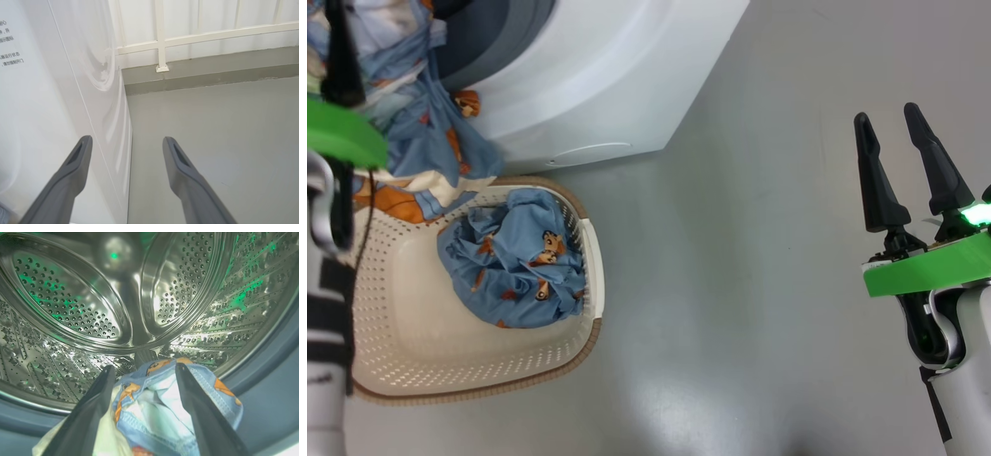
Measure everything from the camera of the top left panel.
Depth to the surface at (118, 92), please. Answer: 485 millimetres
In this picture, how far from the camera is the surface at (52, 163)? Answer: 220 millimetres
distance from the surface at (52, 163) to the surface at (253, 107)? Answer: 767 millimetres
